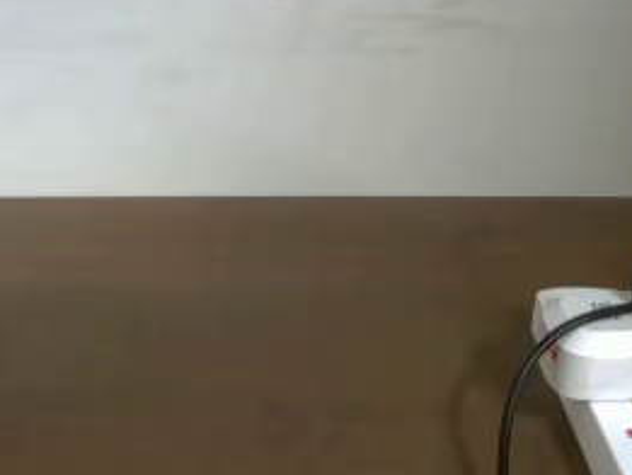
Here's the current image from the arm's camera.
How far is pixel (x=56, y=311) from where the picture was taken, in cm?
47 cm
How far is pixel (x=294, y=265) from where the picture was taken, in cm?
53 cm
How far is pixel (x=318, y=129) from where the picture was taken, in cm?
61 cm
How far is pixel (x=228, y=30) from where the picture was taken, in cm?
58 cm
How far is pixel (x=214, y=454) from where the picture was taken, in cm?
36 cm
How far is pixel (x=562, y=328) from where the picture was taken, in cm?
36 cm
